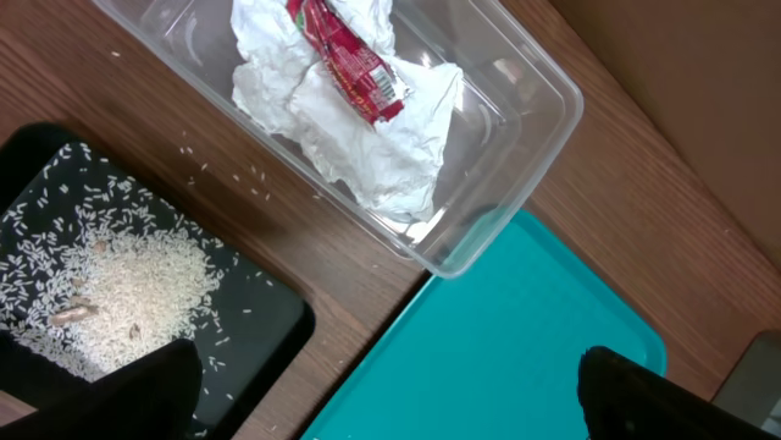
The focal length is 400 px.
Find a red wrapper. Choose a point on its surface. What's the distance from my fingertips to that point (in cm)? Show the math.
Where the fingertips would meet: pixel (388, 361), depth ≈ 9.5 cm
Red wrapper: pixel (364, 77), depth ≈ 34.1 cm
Ahead = object depth - fingertip depth = 34.1 - 9.5 = 24.6 cm
Right of the fingertips ≈ -2.3 cm
Down from the fingertips ≈ -15.7 cm
Total distance = √(ahead² + right² + down²) = √(24.6² + (-2.3)² + (-15.7)²) = 29.3 cm
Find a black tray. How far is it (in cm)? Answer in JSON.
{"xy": [270, 334], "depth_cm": 37.4}
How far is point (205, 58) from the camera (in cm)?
34.2
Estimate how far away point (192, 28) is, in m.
0.34
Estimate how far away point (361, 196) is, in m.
0.36
